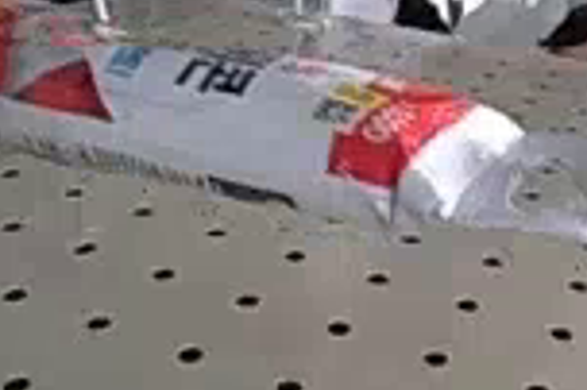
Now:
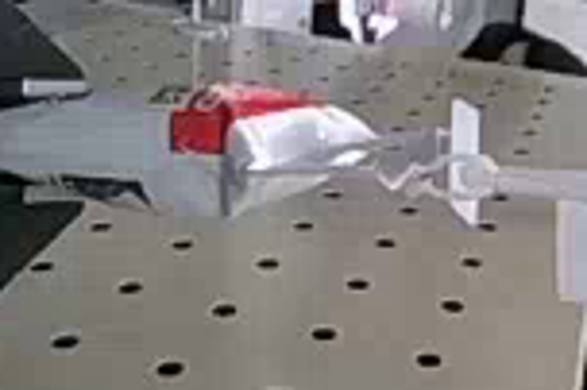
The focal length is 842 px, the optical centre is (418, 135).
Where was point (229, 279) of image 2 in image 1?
[342, 295]
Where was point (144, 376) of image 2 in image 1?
out of view
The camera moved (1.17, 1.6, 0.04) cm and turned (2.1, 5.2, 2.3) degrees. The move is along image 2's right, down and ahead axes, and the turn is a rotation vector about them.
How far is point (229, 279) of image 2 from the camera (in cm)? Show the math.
Same point in image 1: (342, 295)
Lens distortion: small
Corrected for the turn = (342, 295) rotated by (-2.1, -5.2, -2.3) degrees = (270, 334)
Shift in y = 334 - 279 = 55 px
Pixels from centre = 334 - 135 = 199 px
Depth = (focal length · move down - pixels from centre · move ahead) / shift = (842 · 1.6 - 199 · 0.04) / 55 = (1347.2 - 7.96) / 55 = 1339.24 / 55 = 24.3 cm
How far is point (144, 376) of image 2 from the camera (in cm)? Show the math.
Same point in image 1: out of view, so can't triangulate
Depth by eye ≈ 20.0 cm
